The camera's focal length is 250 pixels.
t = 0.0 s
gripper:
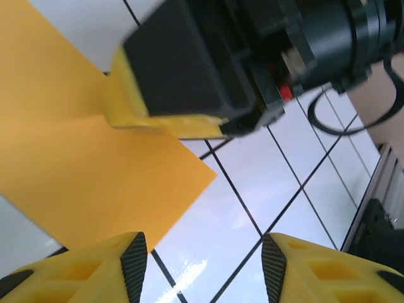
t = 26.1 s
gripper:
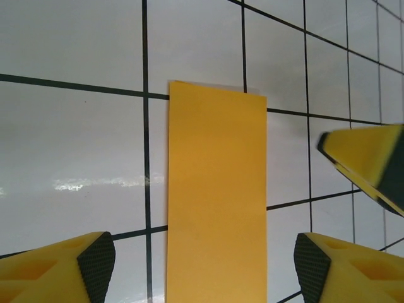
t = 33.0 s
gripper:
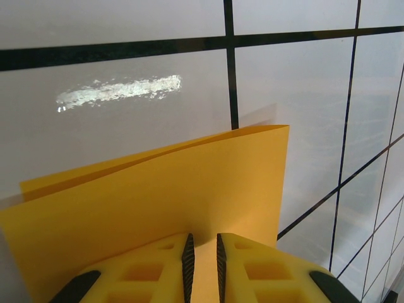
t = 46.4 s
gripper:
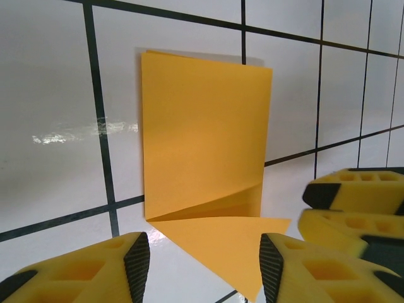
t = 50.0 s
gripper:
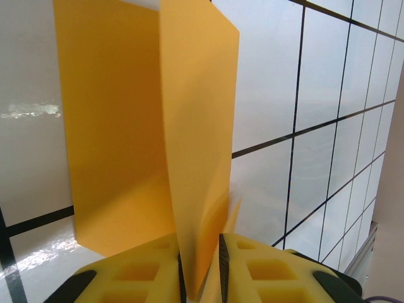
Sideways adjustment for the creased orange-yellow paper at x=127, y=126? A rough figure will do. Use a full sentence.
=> Taken left-right from the claw, the creased orange-yellow paper at x=127, y=126 is located 3 cm to the left.
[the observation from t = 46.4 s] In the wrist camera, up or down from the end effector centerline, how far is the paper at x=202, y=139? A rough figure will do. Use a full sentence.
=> In the tool frame, the up-or-down offset from the tool line to the paper at x=202, y=139 is 1 cm up.
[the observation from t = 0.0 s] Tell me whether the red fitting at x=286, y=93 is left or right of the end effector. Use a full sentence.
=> For alignment with the red fitting at x=286, y=93, the direction of travel is right.
